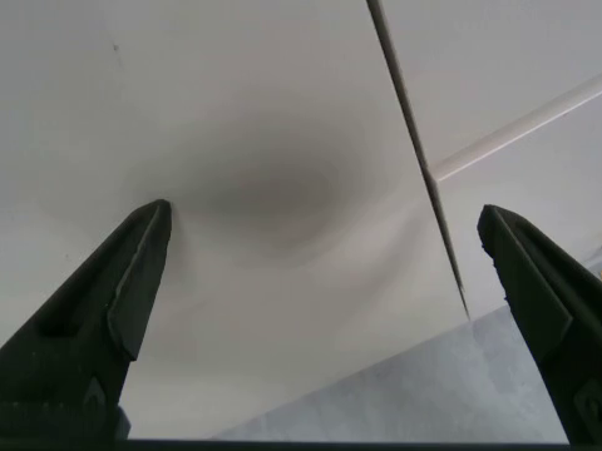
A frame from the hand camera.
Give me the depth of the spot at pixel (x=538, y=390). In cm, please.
Around 55.6 centimetres.
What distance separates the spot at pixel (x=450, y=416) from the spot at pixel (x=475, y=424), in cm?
3.4 centimetres
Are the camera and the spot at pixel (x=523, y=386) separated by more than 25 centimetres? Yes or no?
yes
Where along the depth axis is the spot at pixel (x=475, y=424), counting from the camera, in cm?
It's 56.9 centimetres away.
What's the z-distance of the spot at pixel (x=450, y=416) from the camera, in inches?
Roughly 23.1 inches.
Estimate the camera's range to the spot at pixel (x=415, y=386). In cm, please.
62.0 centimetres from the camera.
